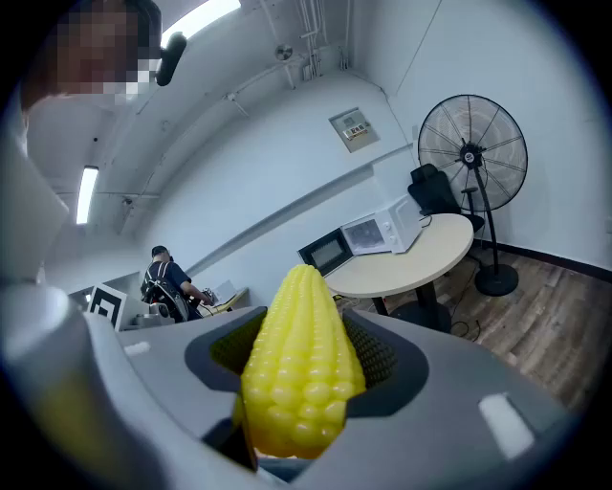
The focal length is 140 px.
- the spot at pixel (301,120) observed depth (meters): 1.56
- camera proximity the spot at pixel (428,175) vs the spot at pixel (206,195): spot at pixel (428,175)
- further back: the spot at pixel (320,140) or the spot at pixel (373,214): spot at pixel (320,140)
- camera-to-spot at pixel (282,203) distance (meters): 1.76
